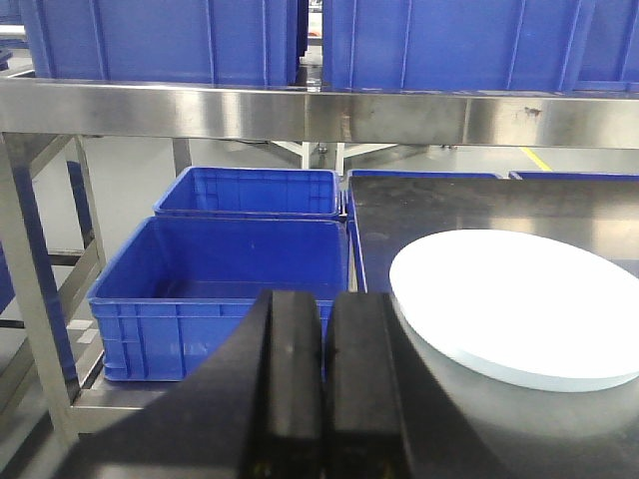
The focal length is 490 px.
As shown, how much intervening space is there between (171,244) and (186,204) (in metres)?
0.153

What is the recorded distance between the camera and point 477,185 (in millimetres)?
568

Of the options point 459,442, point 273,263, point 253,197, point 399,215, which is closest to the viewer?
point 459,442

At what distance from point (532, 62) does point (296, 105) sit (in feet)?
0.977

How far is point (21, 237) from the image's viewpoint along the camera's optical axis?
2.315 feet

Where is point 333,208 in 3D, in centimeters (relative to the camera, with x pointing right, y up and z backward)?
(6.5, 2.0, -126.5)

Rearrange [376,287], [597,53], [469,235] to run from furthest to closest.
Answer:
[597,53]
[469,235]
[376,287]

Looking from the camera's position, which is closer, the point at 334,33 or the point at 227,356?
the point at 227,356

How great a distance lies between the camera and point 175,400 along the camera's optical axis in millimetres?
71

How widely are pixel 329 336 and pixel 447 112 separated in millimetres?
520

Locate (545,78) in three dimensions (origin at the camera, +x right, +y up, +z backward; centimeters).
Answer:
(29.3, 17.0, -61.4)

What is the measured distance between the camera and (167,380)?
85.2 cm

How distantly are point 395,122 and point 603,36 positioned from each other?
331 millimetres

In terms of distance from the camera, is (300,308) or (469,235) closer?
(300,308)

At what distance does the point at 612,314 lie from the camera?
0.342m

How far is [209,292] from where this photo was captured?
1.103 m

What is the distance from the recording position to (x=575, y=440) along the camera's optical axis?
0.848ft

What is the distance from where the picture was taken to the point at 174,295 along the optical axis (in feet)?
3.511

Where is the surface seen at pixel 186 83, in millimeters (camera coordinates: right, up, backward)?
(-145, 157, -585)

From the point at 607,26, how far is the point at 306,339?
0.744 meters

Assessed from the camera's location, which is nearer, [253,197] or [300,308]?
[300,308]

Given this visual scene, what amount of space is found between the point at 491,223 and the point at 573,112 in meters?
0.193

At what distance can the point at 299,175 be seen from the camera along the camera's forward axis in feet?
4.294
